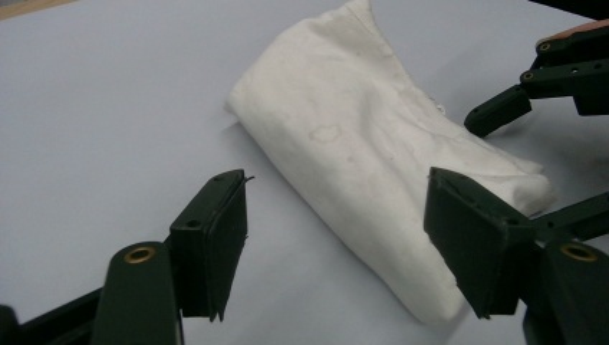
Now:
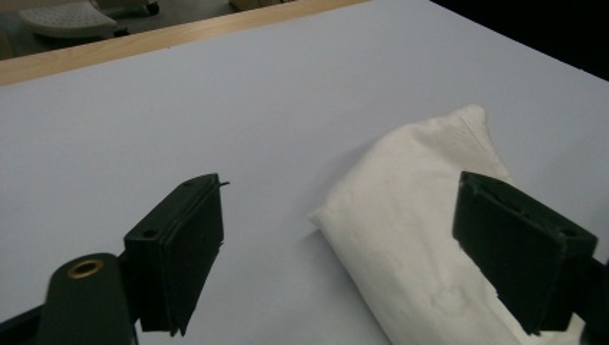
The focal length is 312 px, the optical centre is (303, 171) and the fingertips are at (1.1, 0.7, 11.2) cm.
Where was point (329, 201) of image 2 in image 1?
[237, 86]
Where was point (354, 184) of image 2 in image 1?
[257, 70]
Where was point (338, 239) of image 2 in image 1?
[253, 122]
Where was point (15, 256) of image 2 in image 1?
out of view
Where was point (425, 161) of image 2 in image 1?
[322, 49]
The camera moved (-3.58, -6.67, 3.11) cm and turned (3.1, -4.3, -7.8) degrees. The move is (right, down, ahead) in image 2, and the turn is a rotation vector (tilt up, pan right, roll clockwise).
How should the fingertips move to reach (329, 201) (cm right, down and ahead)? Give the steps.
In image 1: (237, 86)
Lens distortion: small
With the camera's turn undone = (237, 86) rotated by (-3.1, 4.3, 7.8) degrees = (272, 98)
Disparity in y = 98 − 201 = -103 px
Pixels from centre = 98 − 171 = -73 px
Depth = (focal length × move down − pixels from centre × move ahead) / disparity = (312 × (-6.67) − (-73) × 3.11) / (-103) = (-2081.04 − (-227.03)) / (-103) = -1854.01 / (-103) = 18.0 cm
Right of the camera = (x − centre x) × depth / focal length = (329 − 303) × 18.0 / 312 = 1.5 cm
Down from the camera = (y − centre y) × depth / focal length = (201 − 171) × 18.0 / 312 = 1.7 cm
From the fingertips = (right, down, depth) − fingertips = (1.5, 1.7, 18.0) − (1.1, 0.7, 11.2) = (0.4, 1.0, 6.8) cm
Between the fingers? no
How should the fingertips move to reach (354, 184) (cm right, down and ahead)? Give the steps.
In image 1: (257, 70)
Lens distortion: small
With the camera's turn undone = (257, 70) rotated by (-3.1, 4.3, 7.8) degrees = (294, 85)
Disparity in y = 85 − 184 = -99 px
Pixels from centre = 85 − 171 = -86 px
Depth = (focal length × move down − pixels from centre × move ahead) / disparity = (312 × (-6.67) − (-86) × 3.11) / (-99) = (-2081.04 − (-267.46)) / (-99) = -1813.58 / (-99) = 18.3 cm
Right of the camera = (x − centre x) × depth / focal length = (354 − 303) × 18.3 / 312 = 3.0 cm
Down from the camera = (y − centre y) × depth / focal length = (184 − 171) × 18.3 / 312 = 0.8 cm
From the fingertips = (right, down, depth) − fingertips = (3.0, 0.8, 18.3) − (1.1, 0.7, 11.2) = (1.9, 0.1, 7.1) cm
Between the fingers? no
